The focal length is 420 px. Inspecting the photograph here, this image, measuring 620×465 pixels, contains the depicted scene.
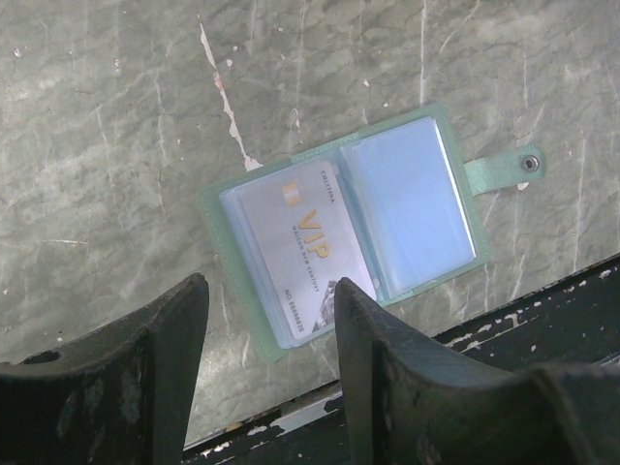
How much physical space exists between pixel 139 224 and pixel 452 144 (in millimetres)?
189

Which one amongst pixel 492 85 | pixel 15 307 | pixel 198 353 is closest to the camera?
pixel 198 353

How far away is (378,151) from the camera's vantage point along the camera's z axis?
24.3 centimetres

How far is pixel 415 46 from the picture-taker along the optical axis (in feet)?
0.855

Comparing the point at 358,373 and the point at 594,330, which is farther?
the point at 594,330

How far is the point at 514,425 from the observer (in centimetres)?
4.0

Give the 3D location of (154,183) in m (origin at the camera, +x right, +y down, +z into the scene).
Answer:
(-0.084, -0.026, 0.221)

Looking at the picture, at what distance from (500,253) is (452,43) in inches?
5.44

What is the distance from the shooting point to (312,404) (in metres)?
0.248

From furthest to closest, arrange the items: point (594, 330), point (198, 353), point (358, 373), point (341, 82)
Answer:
point (594, 330)
point (341, 82)
point (198, 353)
point (358, 373)

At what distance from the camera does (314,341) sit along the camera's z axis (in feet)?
0.814

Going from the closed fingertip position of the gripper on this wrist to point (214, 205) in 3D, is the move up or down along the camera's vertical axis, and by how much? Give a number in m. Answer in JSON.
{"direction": "up", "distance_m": 0.033}

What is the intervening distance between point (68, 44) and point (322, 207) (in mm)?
157

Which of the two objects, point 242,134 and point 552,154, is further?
point 552,154

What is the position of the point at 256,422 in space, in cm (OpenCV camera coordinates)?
(-3.1, 11.1, 24.0)

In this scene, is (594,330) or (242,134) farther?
(594,330)

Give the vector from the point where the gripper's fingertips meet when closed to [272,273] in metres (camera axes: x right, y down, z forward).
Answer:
(-0.006, 0.004, 0.075)

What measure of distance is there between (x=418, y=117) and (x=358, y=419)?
0.207 meters

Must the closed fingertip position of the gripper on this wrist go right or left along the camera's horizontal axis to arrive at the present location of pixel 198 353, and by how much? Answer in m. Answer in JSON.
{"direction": "left", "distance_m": 0.022}

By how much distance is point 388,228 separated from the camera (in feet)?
0.813

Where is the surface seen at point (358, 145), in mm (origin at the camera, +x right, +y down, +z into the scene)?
(28, -49, 240)

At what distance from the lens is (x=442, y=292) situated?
0.888 feet

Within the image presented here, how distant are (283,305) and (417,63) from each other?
0.552 feet

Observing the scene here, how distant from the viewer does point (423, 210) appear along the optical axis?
25.3 cm

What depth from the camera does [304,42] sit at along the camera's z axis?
0.241 metres

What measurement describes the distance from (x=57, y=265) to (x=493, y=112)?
27.6 centimetres

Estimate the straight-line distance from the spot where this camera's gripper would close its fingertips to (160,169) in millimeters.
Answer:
112
